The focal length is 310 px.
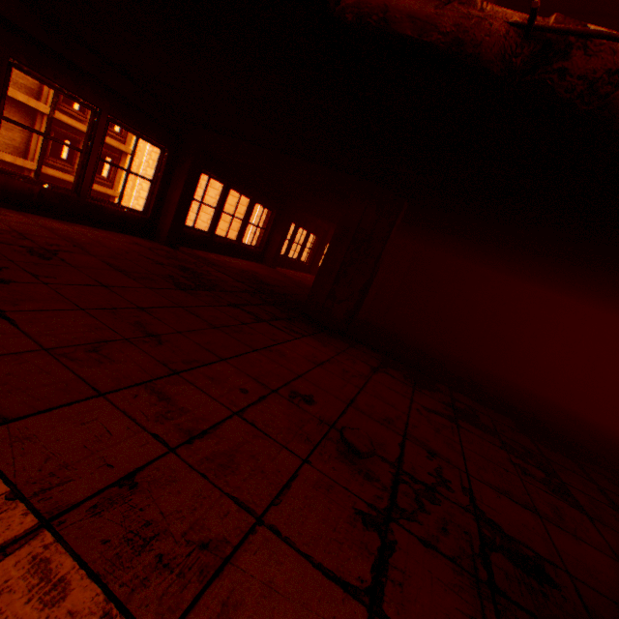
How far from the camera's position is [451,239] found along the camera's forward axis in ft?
23.3

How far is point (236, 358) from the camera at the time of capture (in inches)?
115

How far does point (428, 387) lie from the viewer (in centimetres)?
467

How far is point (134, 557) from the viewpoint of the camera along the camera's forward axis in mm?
1070

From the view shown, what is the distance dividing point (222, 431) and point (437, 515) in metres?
1.43

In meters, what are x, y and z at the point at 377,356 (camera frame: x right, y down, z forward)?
(1.15, 0.79, 5.23)

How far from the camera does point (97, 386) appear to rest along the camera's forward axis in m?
1.80

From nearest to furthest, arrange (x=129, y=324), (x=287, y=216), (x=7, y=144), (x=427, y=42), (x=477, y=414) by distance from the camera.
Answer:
(x=427, y=42) < (x=129, y=324) < (x=477, y=414) < (x=287, y=216) < (x=7, y=144)

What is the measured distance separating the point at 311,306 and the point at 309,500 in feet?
14.2

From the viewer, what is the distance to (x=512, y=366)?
8977 mm

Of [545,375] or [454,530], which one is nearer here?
[454,530]

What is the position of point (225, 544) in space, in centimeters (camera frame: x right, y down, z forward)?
(-33, 94, 124)

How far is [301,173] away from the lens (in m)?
5.83

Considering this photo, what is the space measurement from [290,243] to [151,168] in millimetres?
52370

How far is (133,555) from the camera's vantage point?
3.53 feet

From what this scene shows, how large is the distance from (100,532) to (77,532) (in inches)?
2.7

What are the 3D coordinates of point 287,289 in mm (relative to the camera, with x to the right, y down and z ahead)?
(-581, -529, 8258)

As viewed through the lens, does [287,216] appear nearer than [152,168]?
Yes

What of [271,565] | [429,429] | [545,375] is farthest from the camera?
[545,375]

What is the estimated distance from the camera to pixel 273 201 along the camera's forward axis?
429 inches

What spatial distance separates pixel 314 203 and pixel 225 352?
8.43 metres

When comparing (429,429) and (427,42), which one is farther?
(429,429)

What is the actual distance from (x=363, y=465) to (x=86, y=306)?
263 centimetres
